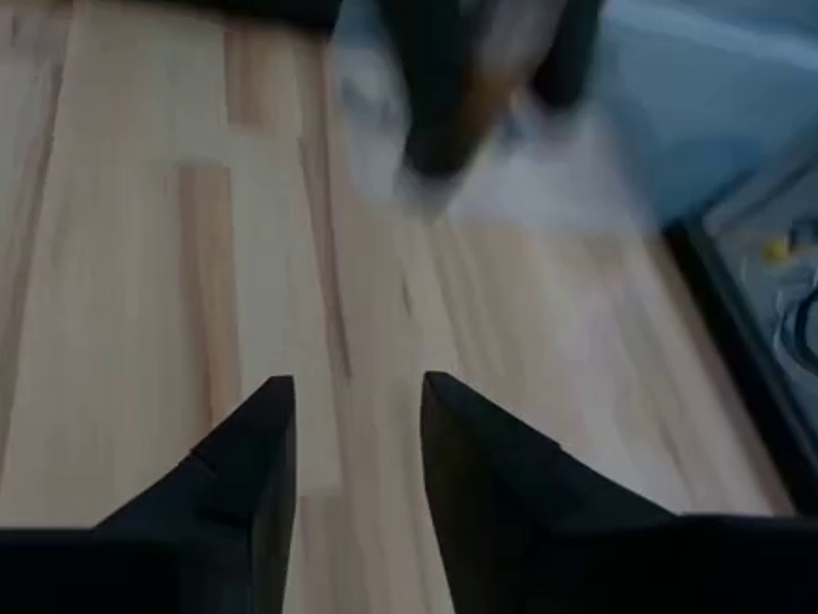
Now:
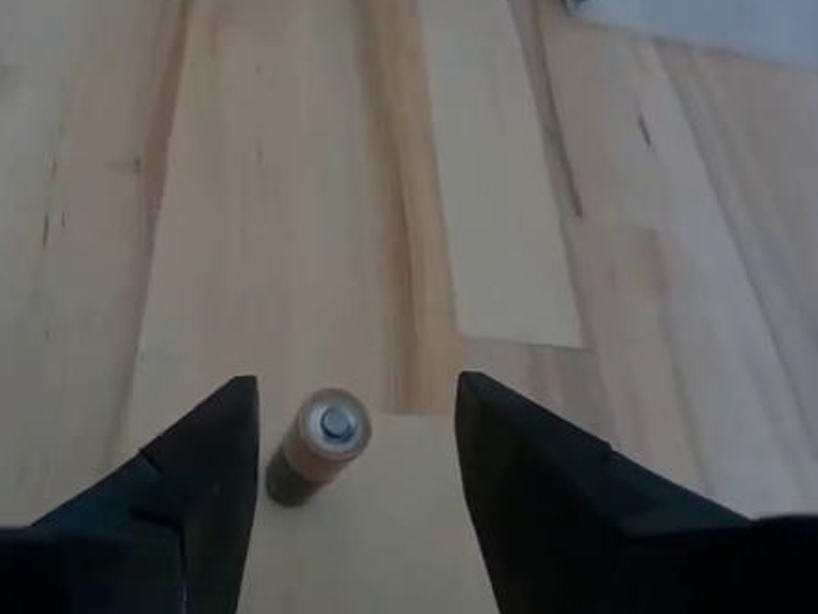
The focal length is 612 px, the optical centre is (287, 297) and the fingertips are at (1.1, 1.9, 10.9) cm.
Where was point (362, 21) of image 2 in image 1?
[185, 219]
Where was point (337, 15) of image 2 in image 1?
[165, 216]
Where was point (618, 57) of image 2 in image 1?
[394, 236]
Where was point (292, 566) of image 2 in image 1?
out of view
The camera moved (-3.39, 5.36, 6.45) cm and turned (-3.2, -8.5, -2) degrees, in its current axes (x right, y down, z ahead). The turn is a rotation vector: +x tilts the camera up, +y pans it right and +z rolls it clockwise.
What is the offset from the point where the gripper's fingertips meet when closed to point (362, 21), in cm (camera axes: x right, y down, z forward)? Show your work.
Match in image 1: (185, 219)
Lens distortion: small
With the camera's turn undone = (185, 219) rotated by (3.2, 8.5, 2) degrees = (280, 183)
Parallax in y = 183 - 21 = 162 px
Pixels from centre = 183 - 297 = -114 px
Depth = (focal length · move down - pixels from centre · move ahead) / parallax = (612 · 5.36 - (-114) · 6.45) / 162 = (3280.32 - (-735.3)) / 162 = 4015.62 / 162 = 24.8 cm
Right of the camera = (x - centre x) · depth / focal length = (362 - 287) · 24.8 / 612 = 3.0 cm
Down from the camera = (y - centre y) · depth / focal length = (21 - 297) · 24.8 / 612 = -11.2 cm
From the fingertips = (right, down, depth) - fingertips = (3.0, -11.2, 24.8) - (1.1, 1.9, 10.9) = (1.9, -13.1, 13.9) cm
Would the fingertips close on that exact spot? no
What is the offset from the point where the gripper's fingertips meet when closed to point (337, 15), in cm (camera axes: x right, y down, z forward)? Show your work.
Match in image 1: (165, 216)
Lens distortion: small
With the camera's turn undone = (165, 216) rotated by (3.2, 8.5, 2) degrees = (260, 180)
Parallax in y = 180 - 15 = 165 px
Pixels from centre = 180 - 297 = -117 px
Depth = (focal length · move down - pixels from centre · move ahead) / parallax = (612 · 5.36 - (-117) · 6.45) / 165 = (3280.32 - (-754.65)) / 165 = 4034.97 / 165 = 24.5 cm
Right of the camera = (x - centre x) · depth / focal length = (337 - 287) · 24.5 / 612 = 2.0 cm
Down from the camera = (y - centre y) · depth / focal length = (15 - 297) · 24.5 / 612 = -11.3 cm
From the fingertips = (right, down, depth) - fingertips = (2.0, -11.3, 24.5) - (1.1, 1.9, 10.9) = (0.9, -13.2, 13.6) cm
Would the fingertips close on that exact spot? no
